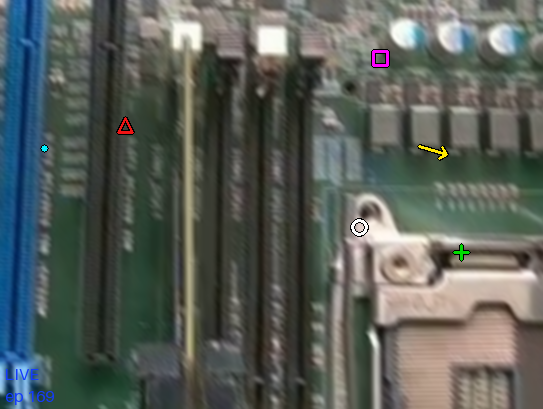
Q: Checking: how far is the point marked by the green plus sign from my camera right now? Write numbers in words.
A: Two hundred seventeen millimetres
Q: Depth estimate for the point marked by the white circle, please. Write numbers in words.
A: Two hundred fourteen millimetres
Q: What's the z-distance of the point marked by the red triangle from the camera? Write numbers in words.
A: Two hundred three millimetres
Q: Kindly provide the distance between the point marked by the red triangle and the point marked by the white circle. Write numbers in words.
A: Sixty-four millimetres
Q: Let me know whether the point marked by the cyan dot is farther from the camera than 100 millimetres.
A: Yep
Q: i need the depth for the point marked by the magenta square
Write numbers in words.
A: Two hundred seventeen millimetres
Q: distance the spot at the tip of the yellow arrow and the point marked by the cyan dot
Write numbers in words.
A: One hundred three millimetres
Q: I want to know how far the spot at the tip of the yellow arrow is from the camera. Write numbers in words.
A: Two hundred twenty millimetres
